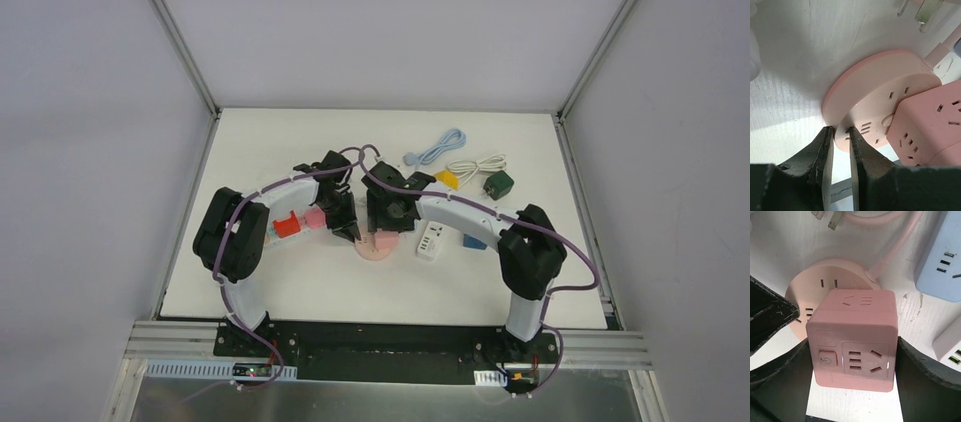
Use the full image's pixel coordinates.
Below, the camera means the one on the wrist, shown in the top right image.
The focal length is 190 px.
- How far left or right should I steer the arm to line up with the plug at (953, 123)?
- 7.3 centimetres to the right, approximately.
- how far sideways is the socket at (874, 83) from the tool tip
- Estimate: 2.1 centimetres to the right.
